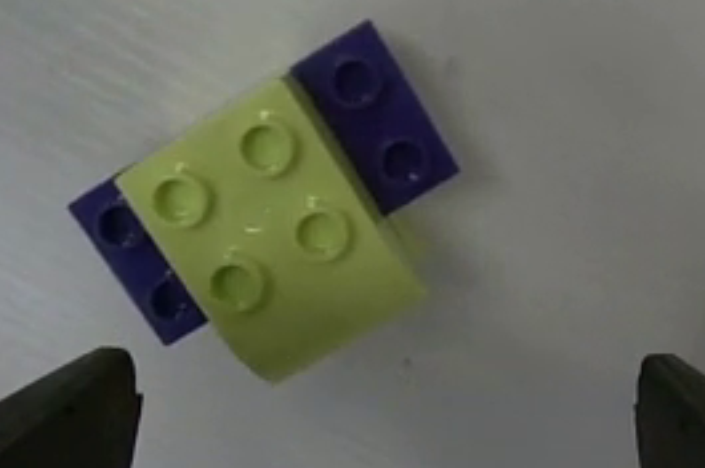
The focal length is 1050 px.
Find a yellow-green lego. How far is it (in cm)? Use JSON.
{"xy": [254, 206], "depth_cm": 16.6}
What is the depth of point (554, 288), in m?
0.221
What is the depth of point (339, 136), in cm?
18.3
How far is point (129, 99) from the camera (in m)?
0.207
